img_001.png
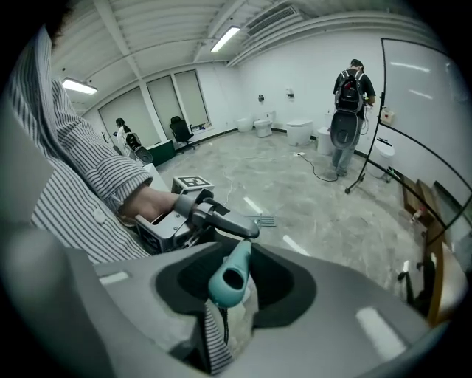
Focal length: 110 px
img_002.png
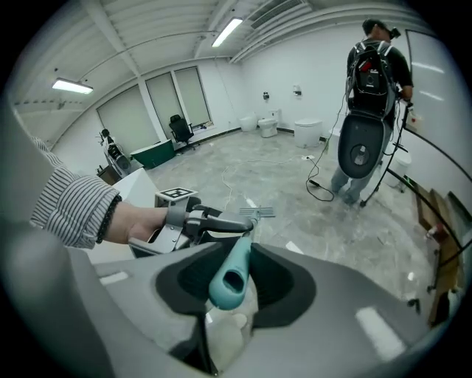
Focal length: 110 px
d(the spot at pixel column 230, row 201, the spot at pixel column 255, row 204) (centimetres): 29
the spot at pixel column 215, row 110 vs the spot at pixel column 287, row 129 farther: spot at pixel column 215, row 110
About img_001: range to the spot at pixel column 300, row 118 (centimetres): 241
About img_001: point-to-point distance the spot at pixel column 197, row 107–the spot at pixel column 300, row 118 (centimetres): 338
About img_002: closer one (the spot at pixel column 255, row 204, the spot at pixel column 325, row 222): spot at pixel column 325, row 222
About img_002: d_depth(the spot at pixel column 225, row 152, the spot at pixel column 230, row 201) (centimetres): 119
